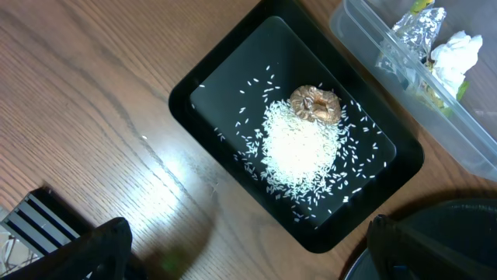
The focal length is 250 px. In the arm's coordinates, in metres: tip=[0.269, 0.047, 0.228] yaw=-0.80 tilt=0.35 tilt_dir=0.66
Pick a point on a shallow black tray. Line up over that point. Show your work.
Shallow black tray: at (252, 58)
Spot straight below the gripper: (241, 147)
Offset right in the picture ~ 0.013 m
Offset up in the picture ~ 0.112 m
Picture right, in the arm's axes = (cos(yaw), sin(yaw)) = (cos(-0.80), sin(-0.80)) = (0.697, -0.717)
Picture up, in the arm's axes = (-sin(yaw), cos(yaw)) = (0.717, 0.697)
Move = offset right * picture right + offset up * picture up = 0.013 * (0.697, -0.717) + 0.112 * (0.717, 0.697) = (0.089, 0.069) m
New position = tip + move = (0.269, 0.047) + (0.089, 0.069) = (0.358, 0.116) m
Distance to move = sqrt(0.089**2 + 0.069**2) = 0.113 m
Lined up to begin with (within 0.02 m)? 0.113 >= 0.02, so no
